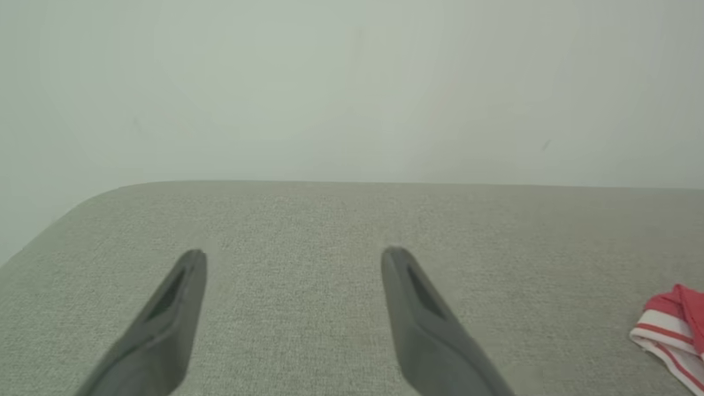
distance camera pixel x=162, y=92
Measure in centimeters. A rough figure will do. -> 61
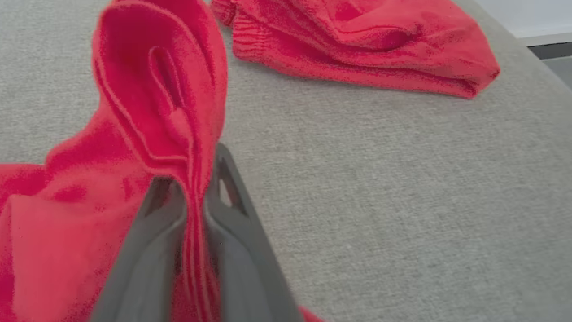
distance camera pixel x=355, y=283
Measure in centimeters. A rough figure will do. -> 17
